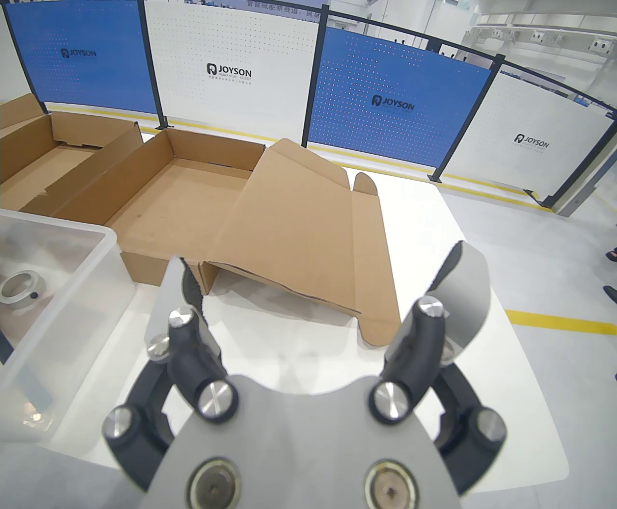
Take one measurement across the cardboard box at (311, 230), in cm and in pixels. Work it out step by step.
Physical size ≈ 26.9 cm
Edge pixels: (240, 195), (391, 270)
Size in pixels = √((391 − 240)² + (270 − 195)²) = 169 px
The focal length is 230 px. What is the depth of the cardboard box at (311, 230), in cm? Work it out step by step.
Depth = focal length × physical size / size in pixels = 230 × 26.9 / 169 = 36.6 cm
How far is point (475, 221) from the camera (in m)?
2.000
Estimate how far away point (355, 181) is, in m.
0.521
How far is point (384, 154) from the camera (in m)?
2.404
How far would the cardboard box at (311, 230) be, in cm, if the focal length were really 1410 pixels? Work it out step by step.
Depth = focal length × physical size / size in pixels = 1410 × 26.9 / 169 = 224.4 cm
